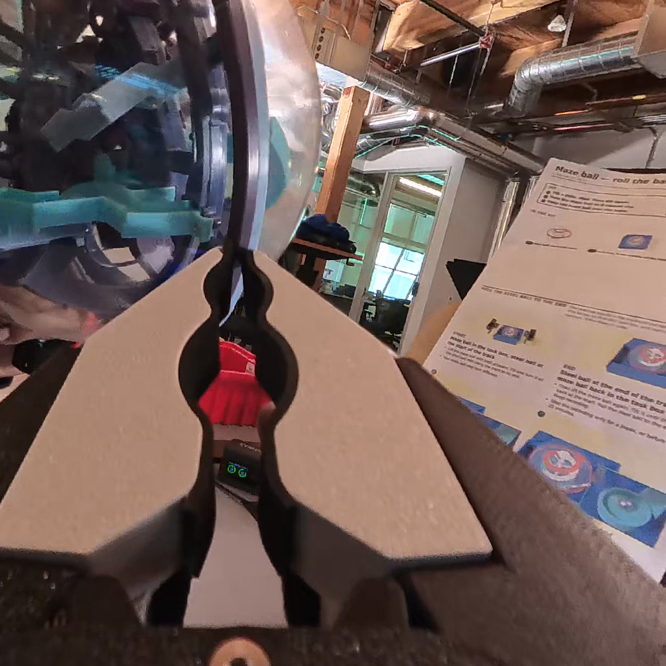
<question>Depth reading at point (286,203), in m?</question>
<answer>around 0.160 m</answer>
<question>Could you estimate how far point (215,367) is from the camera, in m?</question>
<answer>around 0.109 m</answer>
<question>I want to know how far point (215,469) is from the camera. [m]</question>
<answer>around 0.835 m</answer>
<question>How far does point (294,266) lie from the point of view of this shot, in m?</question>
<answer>around 3.923 m</answer>
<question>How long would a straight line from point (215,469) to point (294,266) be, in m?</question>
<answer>around 3.172 m</answer>
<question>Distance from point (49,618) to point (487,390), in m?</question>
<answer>around 0.595 m</answer>
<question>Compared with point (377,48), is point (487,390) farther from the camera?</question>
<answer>no</answer>
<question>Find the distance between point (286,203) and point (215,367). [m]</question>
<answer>around 0.070 m</answer>
